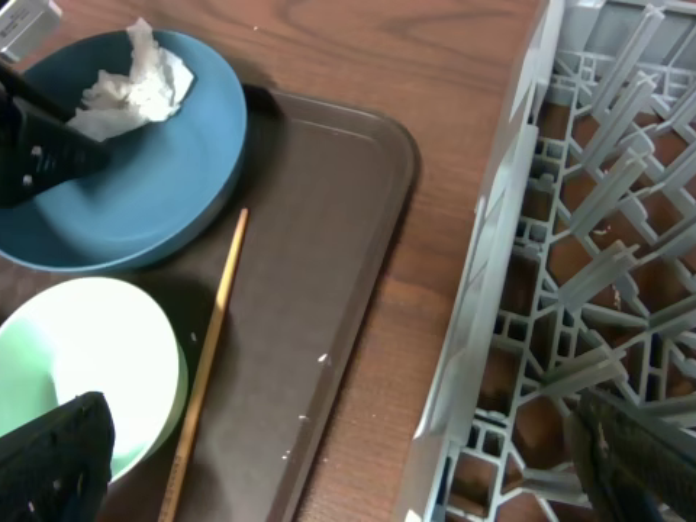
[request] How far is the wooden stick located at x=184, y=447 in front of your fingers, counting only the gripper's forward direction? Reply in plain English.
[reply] The gripper's remaining advance to be level with the wooden stick located at x=184, y=447 is 0.137 m.
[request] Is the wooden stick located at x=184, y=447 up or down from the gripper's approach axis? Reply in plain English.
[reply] In the gripper's frame, the vertical direction toward the wooden stick located at x=184, y=447 is down.
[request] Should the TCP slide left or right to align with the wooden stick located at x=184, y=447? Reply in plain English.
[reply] Relative to the end effector, the wooden stick located at x=184, y=447 falls on the left.
